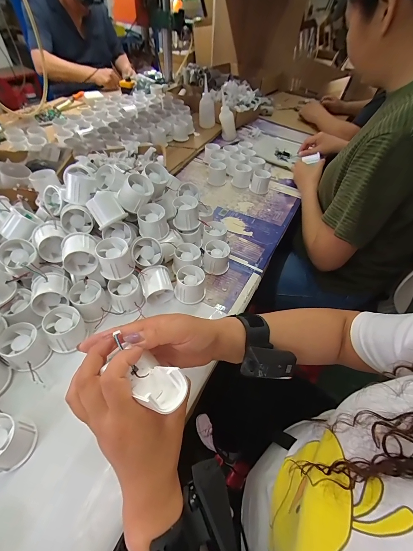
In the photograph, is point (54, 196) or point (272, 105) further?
point (272, 105)

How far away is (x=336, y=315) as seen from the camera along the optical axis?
36.5cm

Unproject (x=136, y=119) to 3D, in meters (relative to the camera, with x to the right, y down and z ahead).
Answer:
(-0.265, -0.587, 0.941)

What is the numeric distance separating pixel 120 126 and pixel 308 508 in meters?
1.05

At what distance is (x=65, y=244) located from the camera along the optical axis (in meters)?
0.42

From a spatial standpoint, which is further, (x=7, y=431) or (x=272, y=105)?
(x=272, y=105)

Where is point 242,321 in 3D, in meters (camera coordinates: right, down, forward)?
(0.047, 0.059, 0.322)

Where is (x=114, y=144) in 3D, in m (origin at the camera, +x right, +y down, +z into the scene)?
(-0.293, -0.418, 0.795)

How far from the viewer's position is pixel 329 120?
108.5cm

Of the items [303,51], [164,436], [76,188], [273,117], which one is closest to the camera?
[164,436]

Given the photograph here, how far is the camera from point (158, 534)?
200 mm

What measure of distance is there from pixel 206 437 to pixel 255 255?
63.5cm

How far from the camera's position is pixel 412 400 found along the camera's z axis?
20.6cm

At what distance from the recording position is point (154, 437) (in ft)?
0.69

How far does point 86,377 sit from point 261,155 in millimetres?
856

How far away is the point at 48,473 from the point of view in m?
0.30

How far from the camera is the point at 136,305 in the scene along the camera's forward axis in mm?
439

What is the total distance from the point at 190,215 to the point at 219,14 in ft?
5.18

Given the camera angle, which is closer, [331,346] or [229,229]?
[331,346]

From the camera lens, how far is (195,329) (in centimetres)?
26.7

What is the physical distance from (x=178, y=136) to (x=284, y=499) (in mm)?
993

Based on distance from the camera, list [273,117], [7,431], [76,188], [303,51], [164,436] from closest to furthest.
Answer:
[164,436]
[7,431]
[76,188]
[273,117]
[303,51]

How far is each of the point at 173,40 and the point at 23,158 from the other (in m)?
1.04
